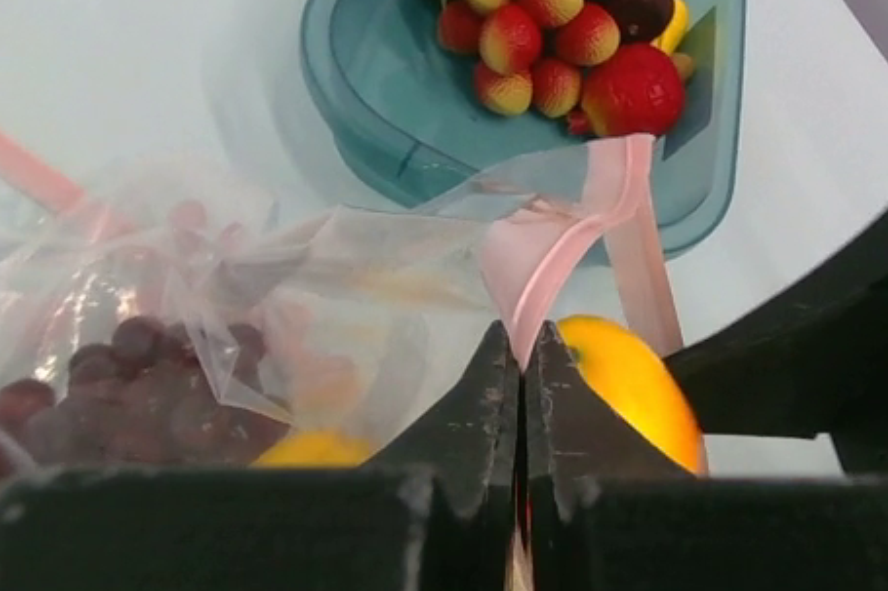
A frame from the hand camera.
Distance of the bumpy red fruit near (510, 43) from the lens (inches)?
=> Its depth is about 17.3 in.
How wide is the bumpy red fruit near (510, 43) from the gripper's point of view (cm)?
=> Around 3.6 cm across.
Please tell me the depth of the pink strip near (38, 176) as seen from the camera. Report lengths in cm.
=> Close to 35.3 cm.
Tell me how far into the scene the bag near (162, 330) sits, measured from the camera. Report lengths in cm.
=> It's 32.2 cm away.
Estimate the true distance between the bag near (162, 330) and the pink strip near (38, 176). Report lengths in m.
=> Around 0.105 m.
